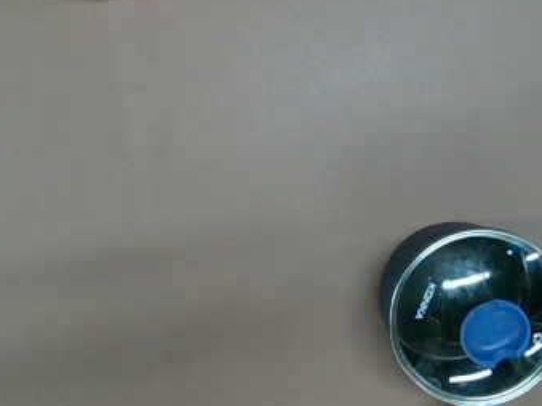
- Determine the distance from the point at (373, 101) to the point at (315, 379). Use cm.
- 30.4 cm
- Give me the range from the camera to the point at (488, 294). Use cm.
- 58.3 cm
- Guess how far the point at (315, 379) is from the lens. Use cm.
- 67.2 cm
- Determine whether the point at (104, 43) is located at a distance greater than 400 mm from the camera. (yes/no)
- yes
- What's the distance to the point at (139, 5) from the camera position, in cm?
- 63.0 cm
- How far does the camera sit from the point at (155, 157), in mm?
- 646 mm
